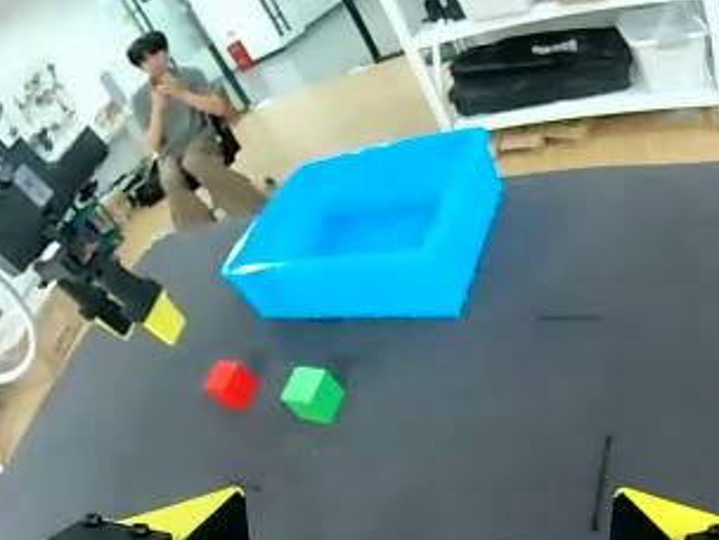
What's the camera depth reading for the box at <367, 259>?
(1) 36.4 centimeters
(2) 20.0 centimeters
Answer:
1
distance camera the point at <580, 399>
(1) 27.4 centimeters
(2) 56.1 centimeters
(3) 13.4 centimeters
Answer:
1
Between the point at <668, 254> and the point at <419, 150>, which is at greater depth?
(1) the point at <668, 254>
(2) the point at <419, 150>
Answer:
2
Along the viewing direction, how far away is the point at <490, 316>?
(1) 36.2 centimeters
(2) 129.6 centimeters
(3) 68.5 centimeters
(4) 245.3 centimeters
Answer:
1
